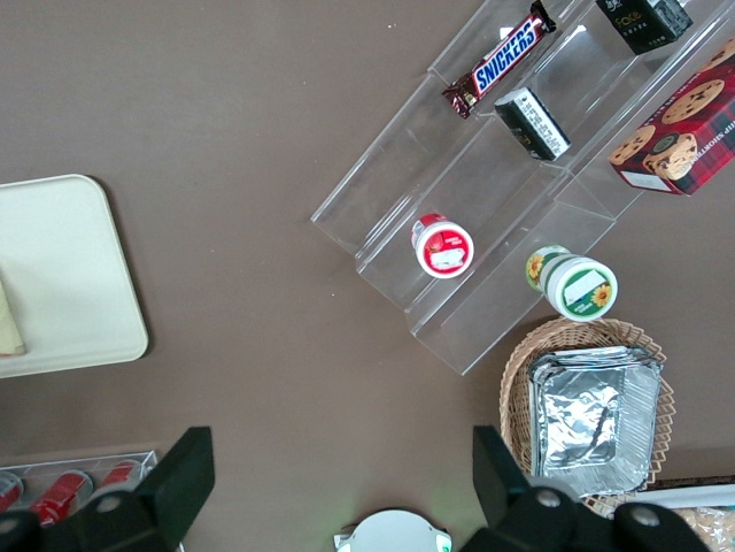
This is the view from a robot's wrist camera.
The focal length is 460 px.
Input: Check: the point at x=517, y=66 nearer than 23cm to camera?
(a) No
(b) Yes
Output: a
Input: Depth reading at the point at x=357, y=237?
(a) 60cm
(b) 121cm
Output: a
Input: Can you measure the point at x=517, y=66 to the point at x=381, y=444?
(a) 55cm
(b) 14cm
(c) 28cm
Output: a
Input: For the log: distance between the point at x=106, y=351 and the point at x=357, y=237?
(a) 79cm
(b) 114cm
(c) 38cm
(d) 55cm
Output: c
Input: Quick one: depth of the point at x=106, y=351?
(a) 102cm
(b) 164cm
(c) 63cm
(d) 265cm
Output: c
Input: In this picture, how far from the camera is the point at x=386, y=465?
(a) 138cm
(b) 271cm
(c) 532cm
(d) 70cm
Output: d
Input: How much distance separates the camera from the point at x=349, y=246?
(a) 132cm
(b) 28cm
(c) 60cm
Output: c
Input: I'd like the distance from the camera to the point at x=427, y=388.
(a) 133cm
(b) 67cm
(c) 34cm
(d) 17cm
Output: b
